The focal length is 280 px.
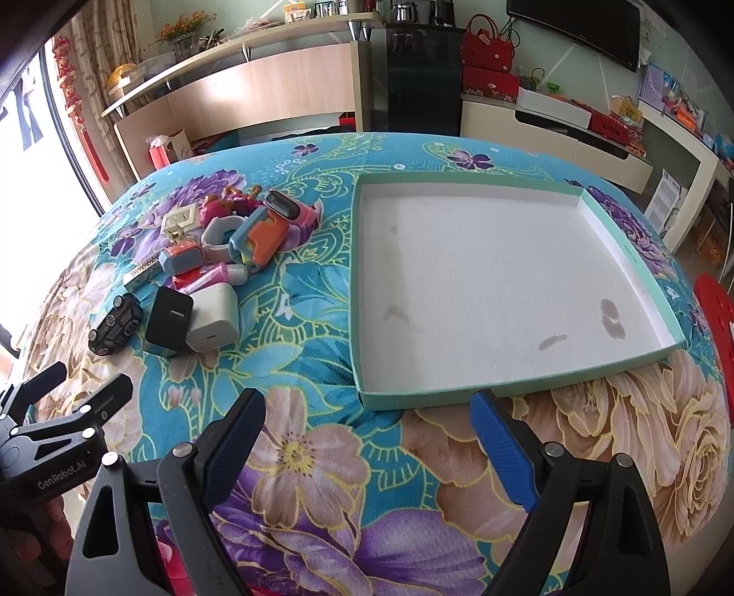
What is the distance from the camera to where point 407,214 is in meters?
0.268

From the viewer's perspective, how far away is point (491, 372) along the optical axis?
0.551 feet

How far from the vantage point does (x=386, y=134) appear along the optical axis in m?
0.395

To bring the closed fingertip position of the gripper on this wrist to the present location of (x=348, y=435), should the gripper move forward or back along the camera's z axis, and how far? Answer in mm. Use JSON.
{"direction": "forward", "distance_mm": 24}

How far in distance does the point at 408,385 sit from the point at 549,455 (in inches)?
4.26

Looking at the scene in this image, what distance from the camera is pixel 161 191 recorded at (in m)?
0.381

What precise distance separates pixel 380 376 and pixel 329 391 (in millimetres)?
33

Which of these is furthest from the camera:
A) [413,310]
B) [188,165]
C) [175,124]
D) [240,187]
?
[175,124]

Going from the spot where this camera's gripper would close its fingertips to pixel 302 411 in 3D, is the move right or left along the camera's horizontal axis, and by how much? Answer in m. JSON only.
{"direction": "left", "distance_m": 0.040}

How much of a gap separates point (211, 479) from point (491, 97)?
1.639 metres

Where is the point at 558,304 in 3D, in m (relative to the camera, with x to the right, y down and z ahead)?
(0.158, -0.009, 0.192)

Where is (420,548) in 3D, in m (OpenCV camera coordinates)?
(0.030, 0.126, 0.111)

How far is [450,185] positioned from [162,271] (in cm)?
33.5

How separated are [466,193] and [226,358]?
290 mm

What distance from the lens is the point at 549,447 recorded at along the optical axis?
0.068 metres

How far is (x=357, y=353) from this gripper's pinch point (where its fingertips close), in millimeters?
36

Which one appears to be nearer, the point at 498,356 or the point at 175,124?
the point at 498,356

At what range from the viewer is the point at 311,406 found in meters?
0.164

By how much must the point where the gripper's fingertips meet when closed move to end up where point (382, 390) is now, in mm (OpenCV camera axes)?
(9, 9, 38)

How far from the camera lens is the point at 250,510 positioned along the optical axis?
4.94 inches

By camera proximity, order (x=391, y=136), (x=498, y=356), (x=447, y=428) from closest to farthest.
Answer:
(x=447, y=428) < (x=498, y=356) < (x=391, y=136)

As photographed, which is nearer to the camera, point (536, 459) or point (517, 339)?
point (536, 459)

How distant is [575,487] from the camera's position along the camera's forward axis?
0.049 m

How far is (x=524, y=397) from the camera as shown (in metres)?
0.156

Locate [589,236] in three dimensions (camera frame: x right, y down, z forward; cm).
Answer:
(26.2, -9.2, 24.2)

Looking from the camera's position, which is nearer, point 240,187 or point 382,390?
point 382,390

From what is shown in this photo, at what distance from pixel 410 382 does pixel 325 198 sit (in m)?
0.233
